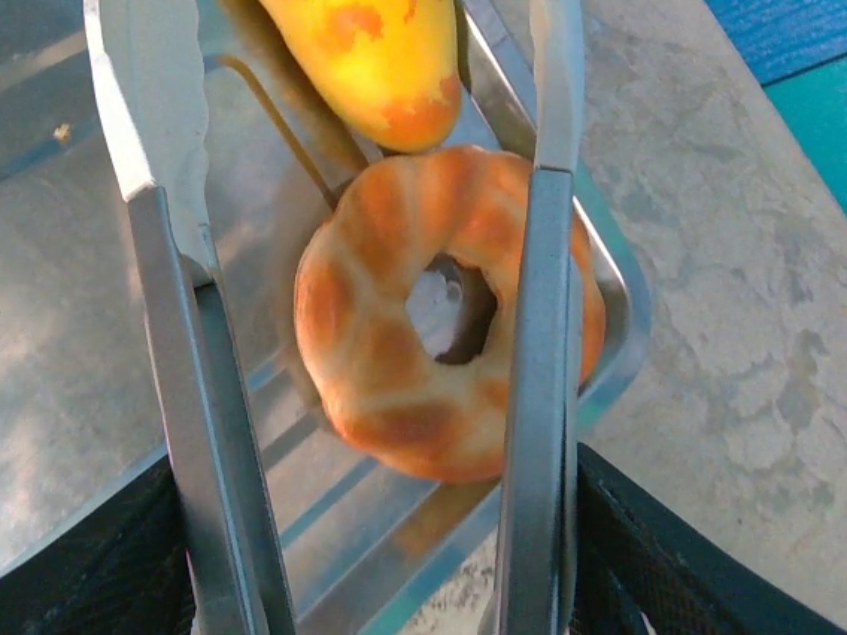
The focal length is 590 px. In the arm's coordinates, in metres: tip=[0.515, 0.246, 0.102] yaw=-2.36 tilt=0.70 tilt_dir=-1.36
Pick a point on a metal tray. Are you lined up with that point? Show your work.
Metal tray: pixel (375, 537)
Going straight down, the gripper lands at: (261, 409)
Offset right in the image: about 0.036 m
Offset up in the image: about -0.043 m
Image right, in the arm's axes = (cos(yaw), sin(yaw)) = (cos(-2.36), sin(-2.36)) = (-0.710, -0.704)
Image up, in the arm's axes = (-sin(yaw), cos(yaw)) = (0.704, -0.710)
Move = offset right * image right + offset up * image up = 0.036 * (-0.710, -0.704) + (-0.043) * (0.704, -0.710) = (-0.056, 0.005) m
Goal = tip + move = (0.515, 0.246) + (-0.056, 0.005) = (0.459, 0.251) m
Length of the move = sqrt((-0.056)^2 + 0.005^2) = 0.056 m
Lined up (within 0.02 m)? 0.056 >= 0.02, so no
